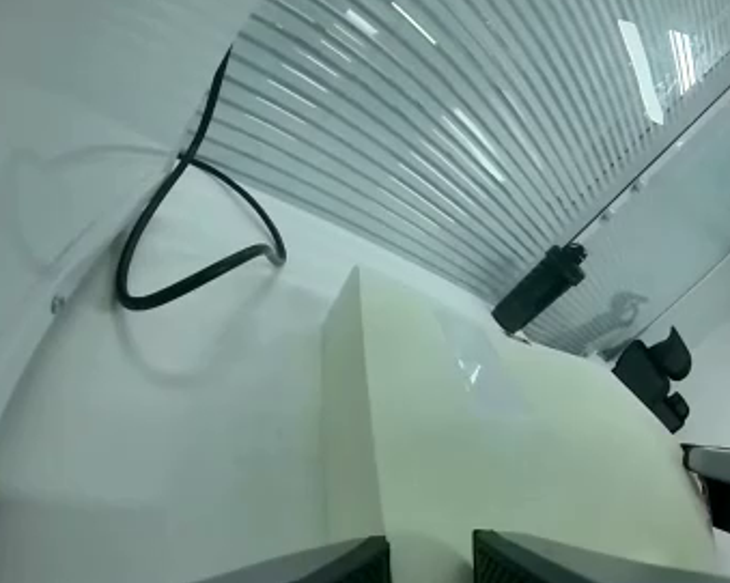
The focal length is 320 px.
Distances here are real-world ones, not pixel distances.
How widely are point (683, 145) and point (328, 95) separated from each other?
758mm

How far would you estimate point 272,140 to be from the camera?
37.7cm

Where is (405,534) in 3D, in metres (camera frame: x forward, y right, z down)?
(0.096, 0.012, 0.088)

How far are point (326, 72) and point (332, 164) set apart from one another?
0.360 feet

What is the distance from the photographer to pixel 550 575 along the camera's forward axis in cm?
5.3

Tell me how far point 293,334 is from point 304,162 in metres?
0.253

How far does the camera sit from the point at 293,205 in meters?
0.430

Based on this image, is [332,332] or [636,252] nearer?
[332,332]

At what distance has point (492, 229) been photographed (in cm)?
57.1

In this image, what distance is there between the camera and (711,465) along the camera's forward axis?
0.504 feet

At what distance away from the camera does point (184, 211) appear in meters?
0.275

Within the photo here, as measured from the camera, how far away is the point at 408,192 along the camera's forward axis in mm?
477

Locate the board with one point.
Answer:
[528, 442]

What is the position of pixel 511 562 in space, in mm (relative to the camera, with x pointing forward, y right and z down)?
(66, 41, 78)

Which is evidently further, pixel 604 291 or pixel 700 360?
pixel 700 360

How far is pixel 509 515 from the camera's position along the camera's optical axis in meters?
0.107

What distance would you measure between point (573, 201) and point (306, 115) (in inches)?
20.51

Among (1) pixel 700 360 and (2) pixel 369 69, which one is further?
(1) pixel 700 360
